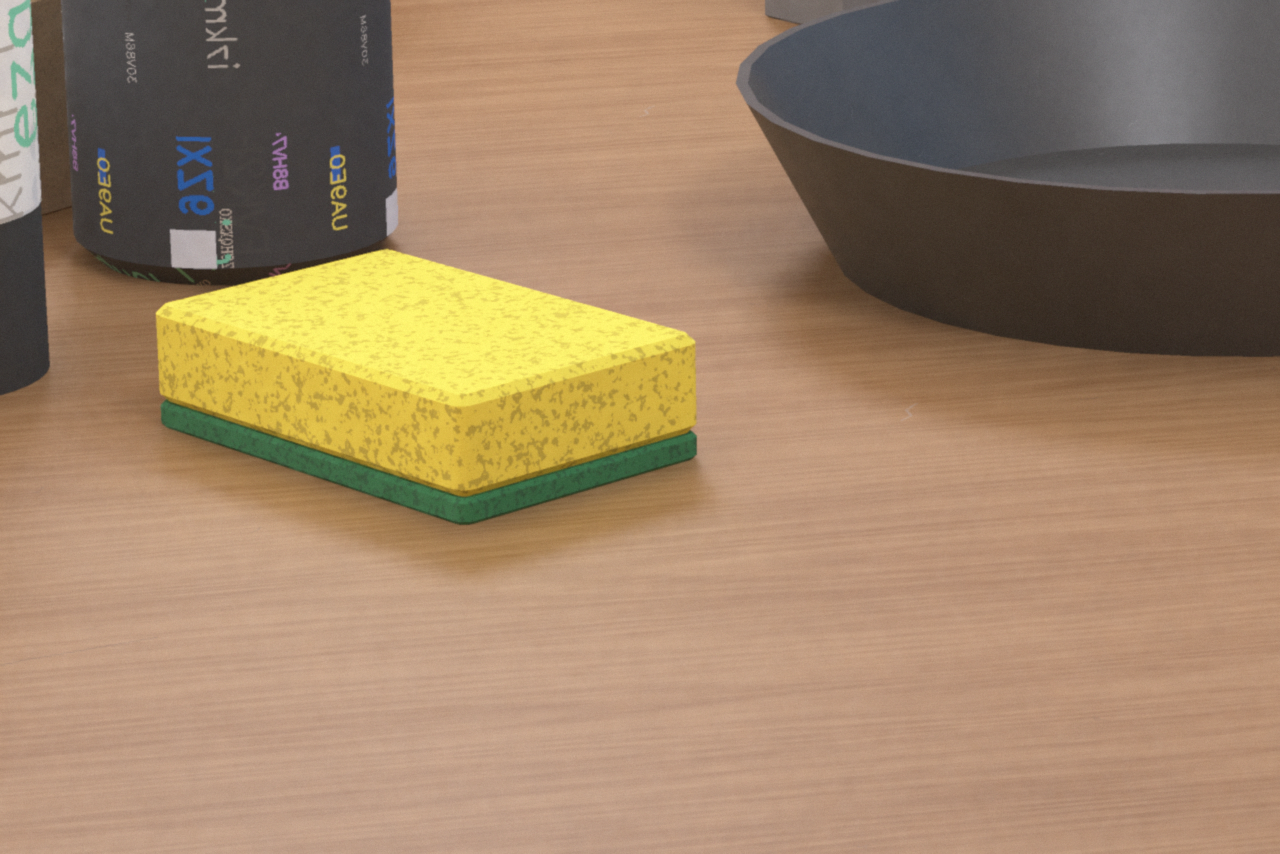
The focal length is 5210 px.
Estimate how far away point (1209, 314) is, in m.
1.194
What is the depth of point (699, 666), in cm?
100.7
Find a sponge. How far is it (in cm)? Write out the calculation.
Position in the image: (428, 384)
Opposite edges: (157, 312), (688, 460)
Apparent size = sqrt((688 - 157)^2 + (460 - 312)^2) = 551 px
Real size: about 12.4 cm
Depth = focal length * real size / apparent size = 5210 * 12.4 / 551 = 117.2 cm
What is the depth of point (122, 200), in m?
1.276
